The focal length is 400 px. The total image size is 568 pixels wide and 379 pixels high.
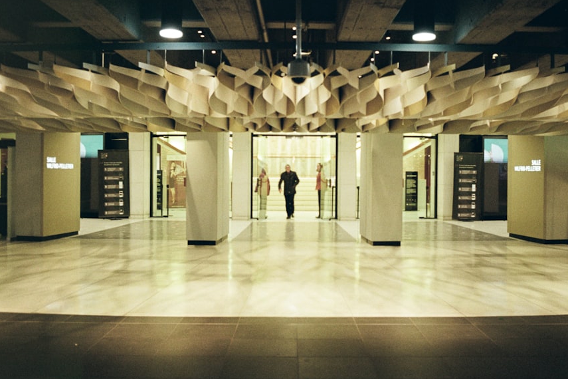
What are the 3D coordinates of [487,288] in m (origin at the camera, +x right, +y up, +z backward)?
(2.56, -1.24, -5.06)

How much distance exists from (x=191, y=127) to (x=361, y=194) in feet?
13.8

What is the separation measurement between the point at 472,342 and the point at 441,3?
417 centimetres

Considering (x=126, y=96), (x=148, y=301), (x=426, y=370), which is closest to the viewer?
(x=426, y=370)

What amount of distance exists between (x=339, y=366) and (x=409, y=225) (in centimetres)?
1016

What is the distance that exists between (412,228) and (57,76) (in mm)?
9581

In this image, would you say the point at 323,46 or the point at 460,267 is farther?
the point at 460,267

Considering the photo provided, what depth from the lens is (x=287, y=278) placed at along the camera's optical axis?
549 centimetres

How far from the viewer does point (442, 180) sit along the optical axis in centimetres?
1419

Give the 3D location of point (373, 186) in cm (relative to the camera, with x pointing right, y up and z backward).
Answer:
(186, 6, -842)

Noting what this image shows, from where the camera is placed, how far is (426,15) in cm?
495

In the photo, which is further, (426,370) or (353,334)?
(353,334)

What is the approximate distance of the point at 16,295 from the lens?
15.3ft

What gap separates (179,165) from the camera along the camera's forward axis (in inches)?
684

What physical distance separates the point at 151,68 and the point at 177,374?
3.41m

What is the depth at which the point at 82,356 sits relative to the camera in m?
3.06

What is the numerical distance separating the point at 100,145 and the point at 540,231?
46.2ft

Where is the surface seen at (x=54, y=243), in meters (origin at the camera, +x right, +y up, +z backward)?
(-4.84, -1.13, -8.55)

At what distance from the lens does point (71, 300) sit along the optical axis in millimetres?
4486

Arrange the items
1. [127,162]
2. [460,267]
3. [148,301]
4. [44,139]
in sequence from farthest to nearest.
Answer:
[127,162] → [44,139] → [460,267] → [148,301]

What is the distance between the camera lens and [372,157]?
8377 millimetres

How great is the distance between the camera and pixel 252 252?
760 cm

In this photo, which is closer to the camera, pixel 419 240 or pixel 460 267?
pixel 460 267
